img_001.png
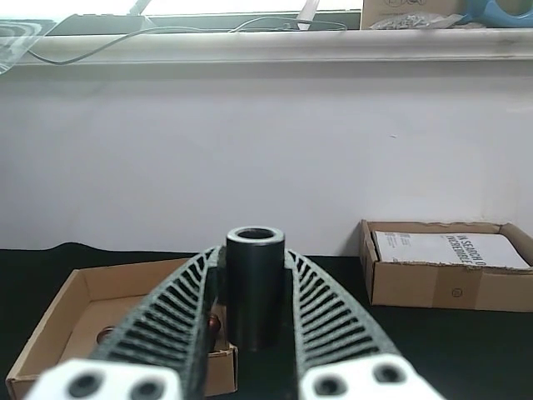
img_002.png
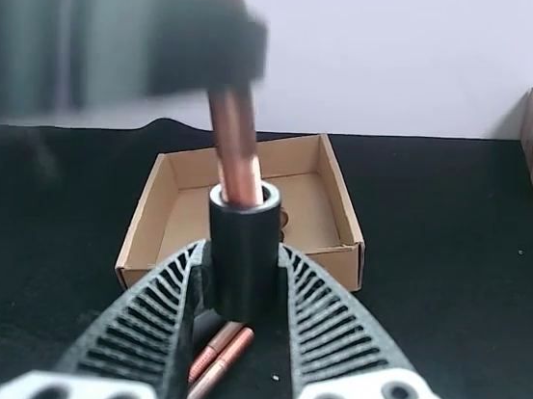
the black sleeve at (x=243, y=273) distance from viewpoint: 119 mm
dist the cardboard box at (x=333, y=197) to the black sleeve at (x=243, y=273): 241 mm
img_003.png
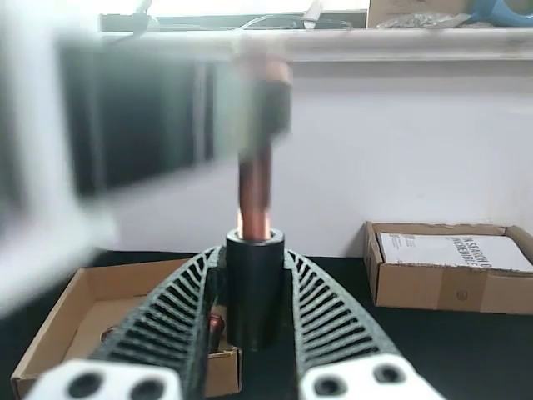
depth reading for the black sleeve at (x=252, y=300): 121 mm
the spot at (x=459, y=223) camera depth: 463 mm
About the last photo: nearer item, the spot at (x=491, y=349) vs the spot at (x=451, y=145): the spot at (x=491, y=349)
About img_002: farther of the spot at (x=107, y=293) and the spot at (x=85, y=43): the spot at (x=85, y=43)
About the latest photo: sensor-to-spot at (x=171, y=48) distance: 384 mm
